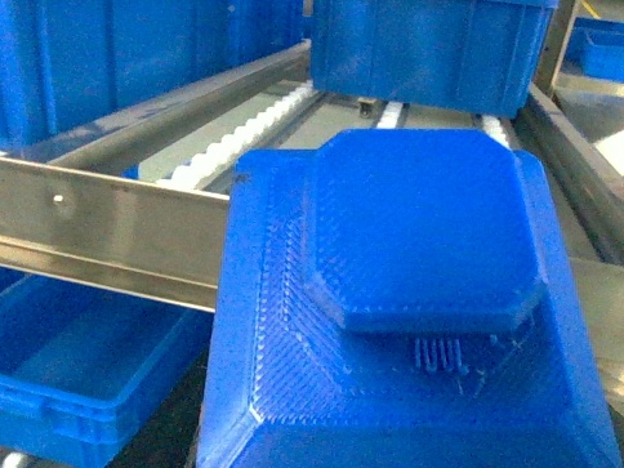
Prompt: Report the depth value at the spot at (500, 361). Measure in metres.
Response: Close to 0.062 metres.

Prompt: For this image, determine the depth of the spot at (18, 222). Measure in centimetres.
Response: It's roughly 40.8 centimetres from the lens.

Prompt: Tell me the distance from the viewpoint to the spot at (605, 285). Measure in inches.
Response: It's roughly 12.6 inches from the lens.

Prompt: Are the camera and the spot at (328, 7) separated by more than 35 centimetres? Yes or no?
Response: yes

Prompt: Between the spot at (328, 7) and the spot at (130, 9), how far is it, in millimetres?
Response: Just about 316 millimetres.

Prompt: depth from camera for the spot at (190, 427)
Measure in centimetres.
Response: 6.8 centimetres or so.

